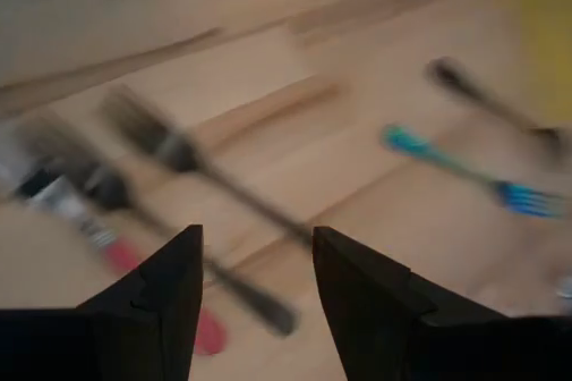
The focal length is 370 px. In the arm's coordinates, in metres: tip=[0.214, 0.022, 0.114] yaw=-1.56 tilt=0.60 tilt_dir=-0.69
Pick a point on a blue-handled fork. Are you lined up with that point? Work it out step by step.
Blue-handled fork: pixel (528, 201)
Spot straight below the gripper: (166, 231)
Offset right in the picture ≈ 0.367 m
Offset up in the picture ≈ 0.022 m
Picture right, in the arm's axes = (cos(yaw), sin(yaw)) = (cos(-1.56), sin(-1.56)) = (0.011, -1.000)
Picture up, in the arm's axes = (-sin(yaw), cos(yaw)) = (1.000, 0.011)
Move = offset right * picture right + offset up * picture up = 0.367 * (0.011, -1.000) + 0.022 * (1.000, 0.011) = (0.026, -0.367) m
Target = tip + move = (0.214, 0.022) + (0.026, -0.367) = (0.240, -0.345) m
Distance to move = sqrt(0.026^2 + (-0.367)^2) = 0.368 m
Lined up (within 0.02 m)? 0.368 >= 0.02, so no
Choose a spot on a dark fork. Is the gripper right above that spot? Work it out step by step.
Dark fork: pixel (145, 129)
Spot straight below the gripper: (166, 231)
Offset right in the picture ≈ -0.014 m
Offset up in the picture ≈ 0.061 m
Picture right, in the arm's axes = (cos(yaw), sin(yaw)) = (cos(-1.56), sin(-1.56)) = (0.011, -1.000)
Picture up, in the arm's axes = (-sin(yaw), cos(yaw)) = (1.000, 0.011)
Move = offset right * picture right + offset up * picture up = -0.014 * (0.011, -1.000) + 0.061 * (1.000, 0.011) = (0.061, 0.015) m
Target = tip + move = (0.214, 0.022) + (0.061, 0.015) = (0.275, 0.037) m
Distance to move = sqrt(0.061^2 + 0.015^2) = 0.063 m
Lined up (within 0.02 m)? 0.063 >= 0.02, so no
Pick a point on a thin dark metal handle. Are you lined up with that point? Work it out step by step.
Thin dark metal handle: pixel (281, 220)
Spot straight below the gripper: (166, 231)
Offset right in the picture ≈ 0.081 m
Offset up in the picture ≈ 0.005 m
Picture right, in the arm's axes = (cos(yaw), sin(yaw)) = (cos(-1.56), sin(-1.56)) = (0.011, -1.000)
Picture up, in the arm's axes = (-sin(yaw), cos(yaw)) = (1.000, 0.011)
Move = offset right * picture right + offset up * picture up = 0.081 * (0.011, -1.000) + 0.005 * (1.000, 0.011) = (0.006, -0.081) m
Target = tip + move = (0.214, 0.022) + (0.006, -0.081) = (0.220, -0.059) m
Distance to move = sqrt(0.006^2 + (-0.081)^2) = 0.081 m
Lined up (within 0.02 m)? 0.081 >= 0.02, so no
